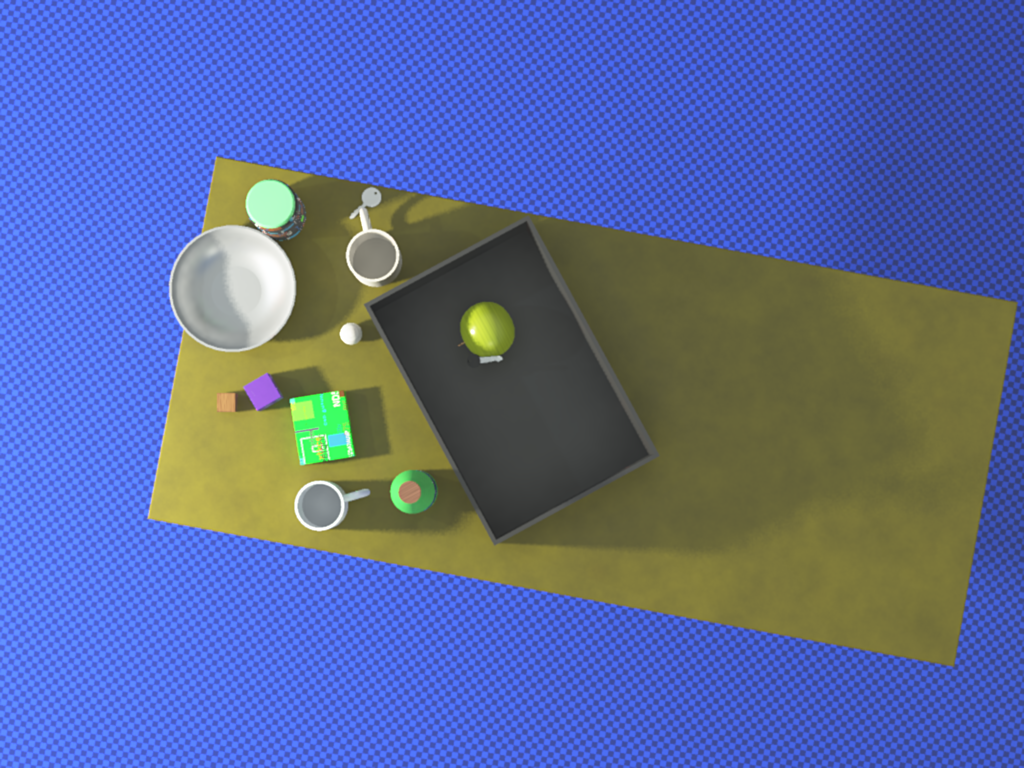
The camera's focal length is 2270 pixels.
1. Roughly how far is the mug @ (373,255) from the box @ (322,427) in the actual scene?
approx 0.26 m
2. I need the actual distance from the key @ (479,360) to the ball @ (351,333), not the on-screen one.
approx 0.19 m
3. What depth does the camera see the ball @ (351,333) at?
The depth is 3.24 m.
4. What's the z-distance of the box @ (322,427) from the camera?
The box @ (322,427) sits about 3.24 m away.
